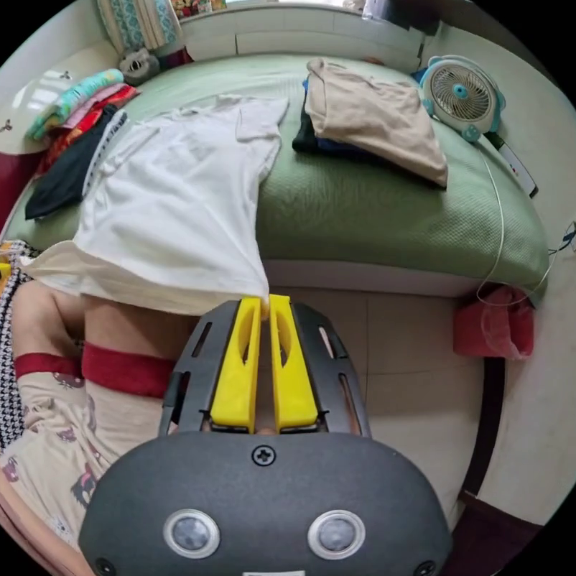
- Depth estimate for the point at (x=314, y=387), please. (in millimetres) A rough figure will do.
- 67 millimetres
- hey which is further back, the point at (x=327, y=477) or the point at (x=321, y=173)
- the point at (x=321, y=173)
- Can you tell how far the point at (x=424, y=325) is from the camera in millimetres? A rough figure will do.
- 705 millimetres
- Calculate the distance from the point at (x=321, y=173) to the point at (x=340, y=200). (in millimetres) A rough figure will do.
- 55 millimetres
